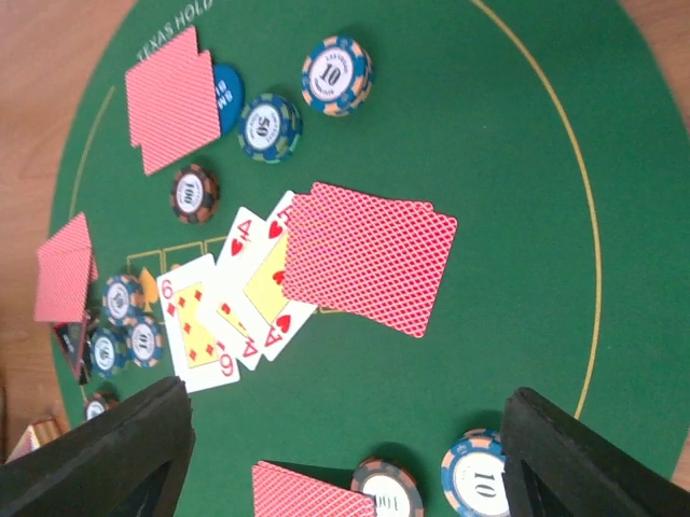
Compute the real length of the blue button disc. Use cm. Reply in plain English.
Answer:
around 4.2 cm
